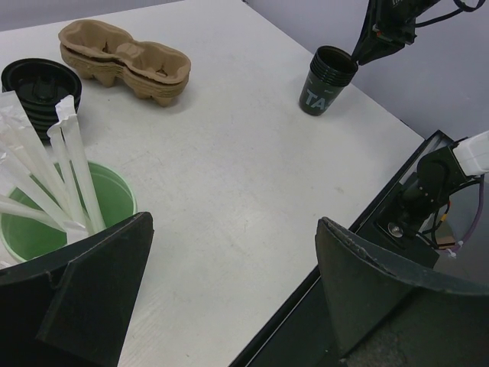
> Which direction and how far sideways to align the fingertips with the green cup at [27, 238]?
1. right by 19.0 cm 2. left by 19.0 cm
2
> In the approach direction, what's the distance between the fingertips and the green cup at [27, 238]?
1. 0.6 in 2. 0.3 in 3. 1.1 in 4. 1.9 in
4
